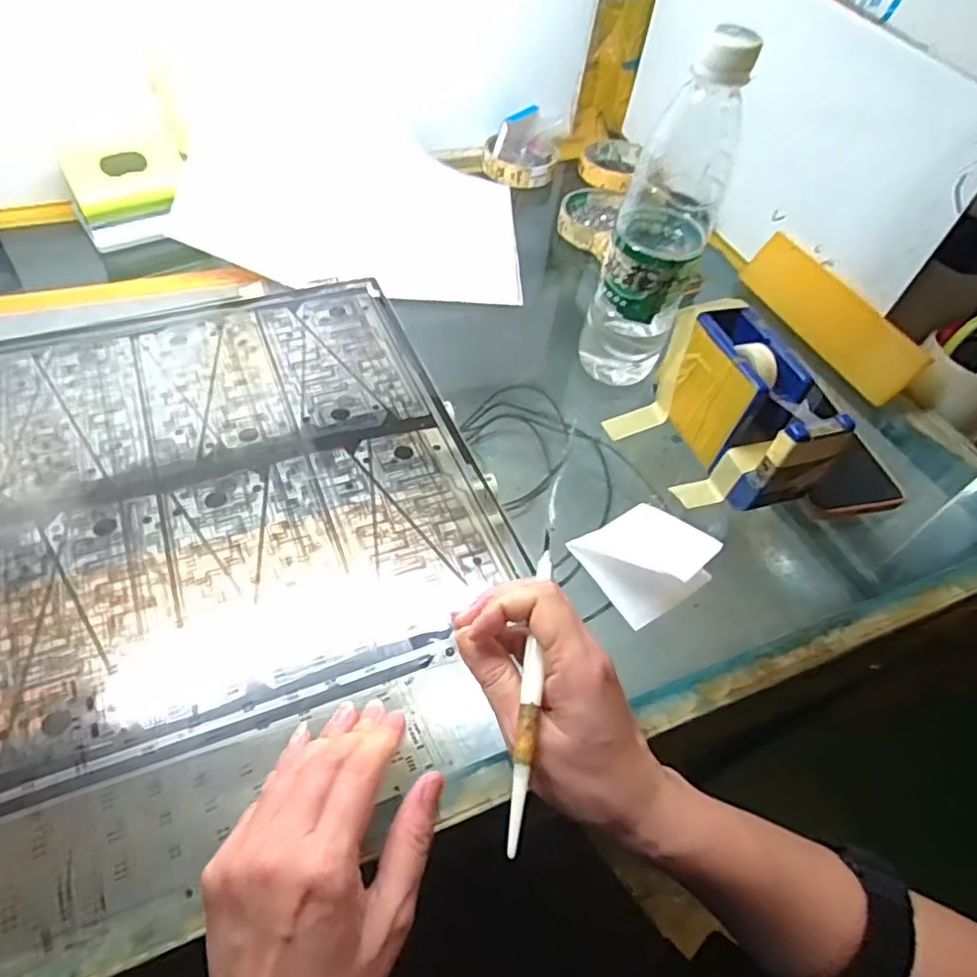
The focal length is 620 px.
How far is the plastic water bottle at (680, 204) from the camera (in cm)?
42.5
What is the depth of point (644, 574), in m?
0.37
